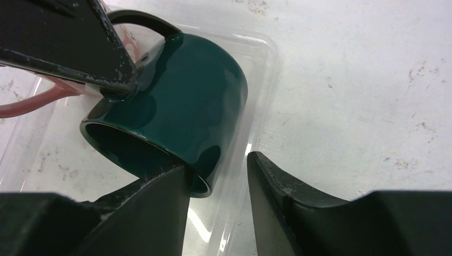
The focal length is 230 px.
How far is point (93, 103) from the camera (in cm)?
25.2
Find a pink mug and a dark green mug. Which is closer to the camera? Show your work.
Pink mug: pixel (66, 88), depth ≈ 21.6 cm
Dark green mug: pixel (173, 121), depth ≈ 11.7 cm
Compare the depths: 11.7 < 21.6
Closer to the camera: dark green mug
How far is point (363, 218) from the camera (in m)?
0.035
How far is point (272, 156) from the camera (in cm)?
22.6
